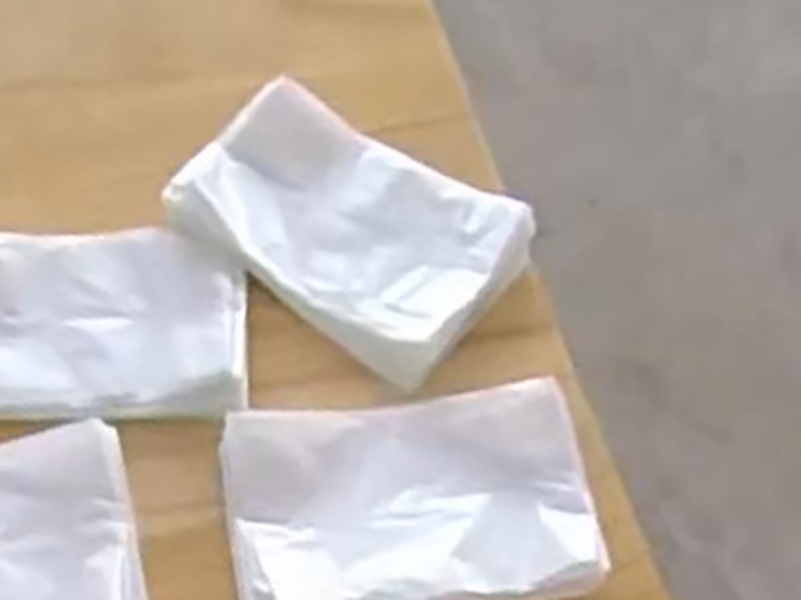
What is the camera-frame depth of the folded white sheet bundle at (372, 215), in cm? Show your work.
Edge pixels: (230, 121), (484, 313)
Physical size across the view ≈ 12.8 cm
Apparent size = √((484 − 230)² + (313 − 121)²) = 318 px
Focal length ≈ 1530 px
Distance from the camera = focal length × physical size / apparent size = 1530 × 12.8 / 318 = 61.6 cm
